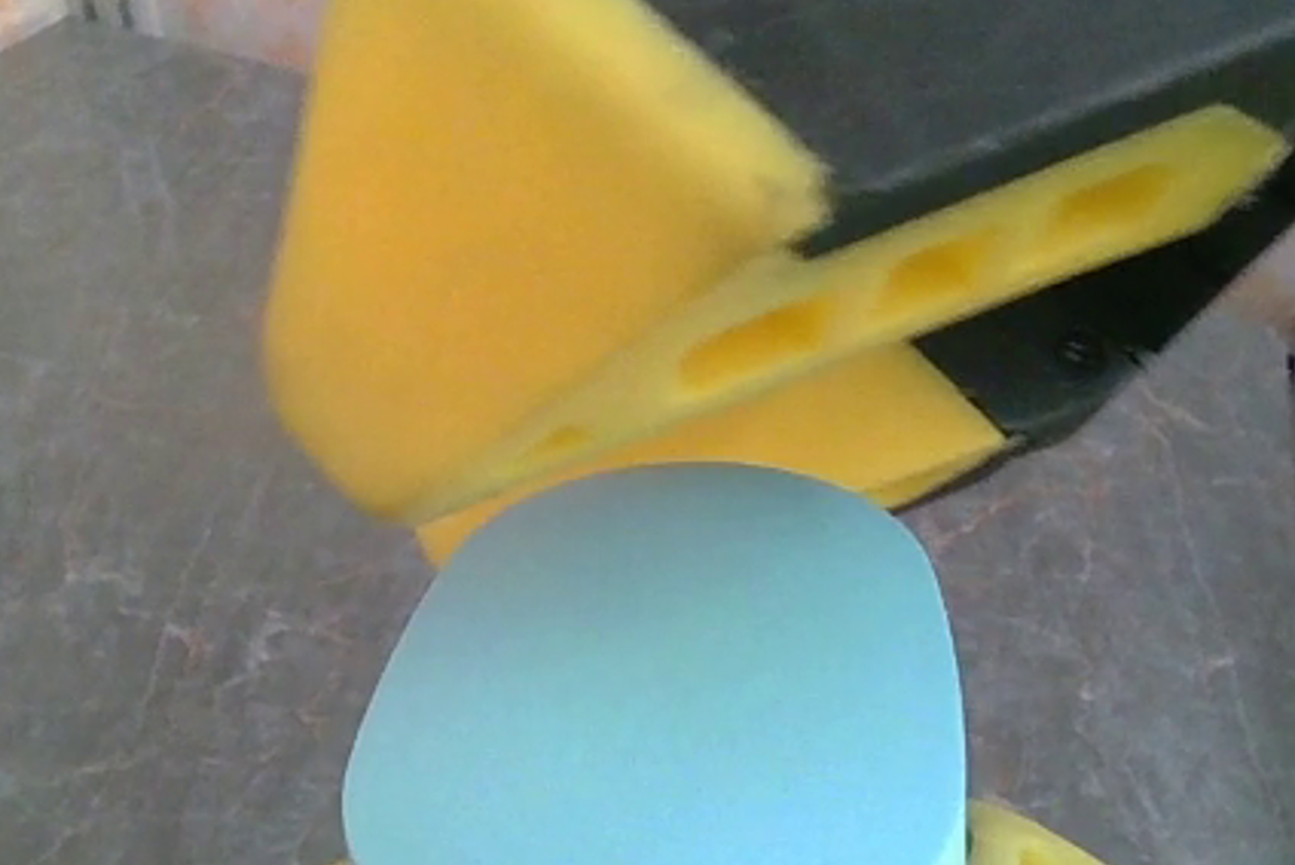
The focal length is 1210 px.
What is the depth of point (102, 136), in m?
0.618
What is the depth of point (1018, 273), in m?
0.079
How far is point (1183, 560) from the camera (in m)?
0.453
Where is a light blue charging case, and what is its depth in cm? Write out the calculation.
Pixel: (658, 784)
Endpoints: (353, 760), (964, 816)
Size in pixels = √((964 - 353)² + (816 - 760)²) = 614 px
True size ≈ 3.8 cm
Depth = focal length · true size / size in pixels = 1210 · 3.8 / 614 = 7.5 cm
